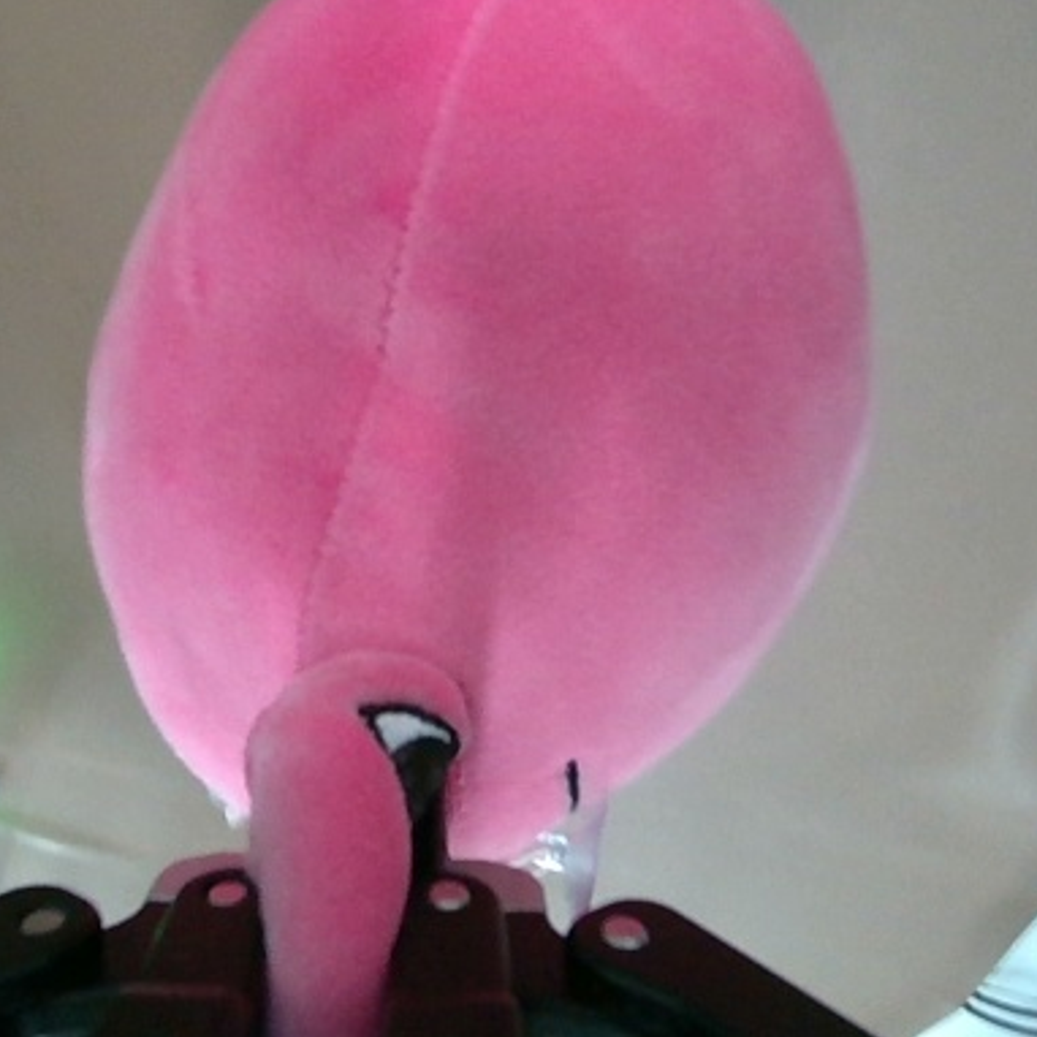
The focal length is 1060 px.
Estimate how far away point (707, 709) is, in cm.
17.3
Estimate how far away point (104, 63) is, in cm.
48.1
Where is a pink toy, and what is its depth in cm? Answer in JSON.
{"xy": [495, 348], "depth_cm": 15.2}
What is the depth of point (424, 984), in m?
0.10
